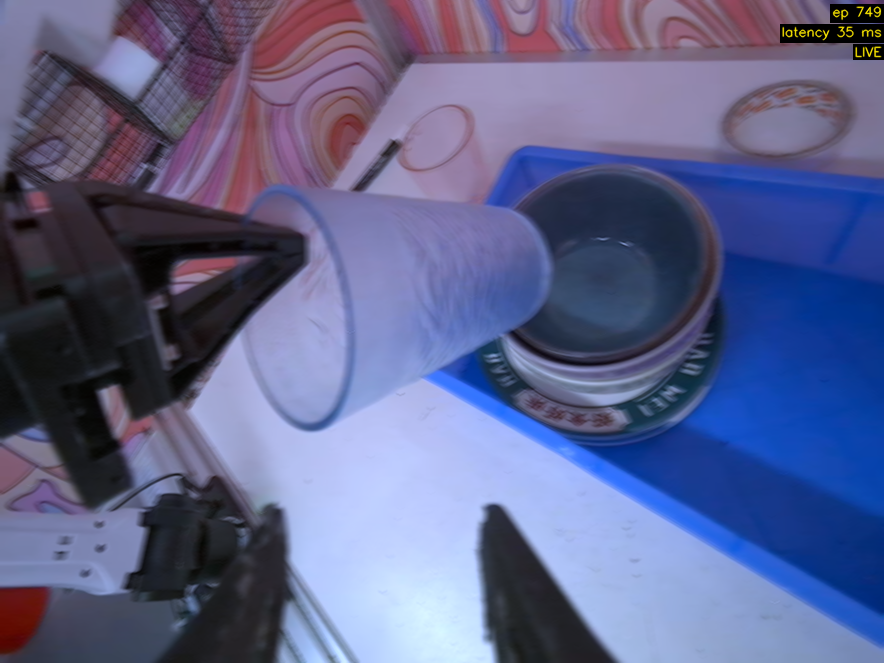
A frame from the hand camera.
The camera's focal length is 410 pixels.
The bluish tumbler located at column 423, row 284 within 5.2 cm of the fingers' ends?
No.
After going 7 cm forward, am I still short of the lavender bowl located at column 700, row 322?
Yes.
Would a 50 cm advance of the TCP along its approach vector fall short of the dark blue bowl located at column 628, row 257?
No.
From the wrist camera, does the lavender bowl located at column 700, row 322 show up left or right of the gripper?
right
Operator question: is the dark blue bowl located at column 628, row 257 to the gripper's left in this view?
No.
